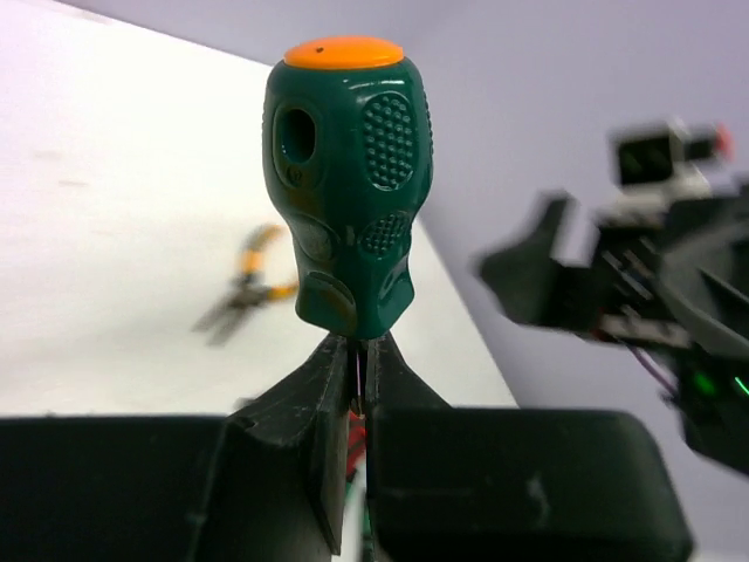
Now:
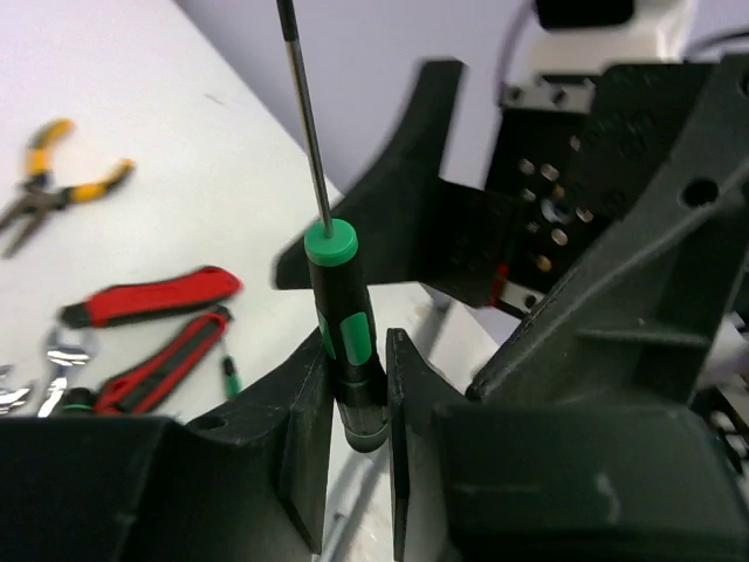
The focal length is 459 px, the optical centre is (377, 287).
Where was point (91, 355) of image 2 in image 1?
hidden
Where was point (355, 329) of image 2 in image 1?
moved
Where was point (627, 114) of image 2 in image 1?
moved
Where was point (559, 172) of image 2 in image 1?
moved
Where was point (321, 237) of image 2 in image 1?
moved
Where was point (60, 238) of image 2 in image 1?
[254, 333]
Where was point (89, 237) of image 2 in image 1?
[274, 335]
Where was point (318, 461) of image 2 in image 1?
on the gripper
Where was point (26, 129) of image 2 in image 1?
[250, 229]
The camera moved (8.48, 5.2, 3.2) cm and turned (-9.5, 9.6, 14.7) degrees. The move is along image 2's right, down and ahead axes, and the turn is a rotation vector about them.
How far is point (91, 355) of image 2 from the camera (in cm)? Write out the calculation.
Match in image 1: hidden, so can't triangulate
Estimated depth ~ 34.1 cm
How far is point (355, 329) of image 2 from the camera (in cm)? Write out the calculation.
Match in image 1: it moved, so can't triangulate
Estimated depth ~ 11.1 cm
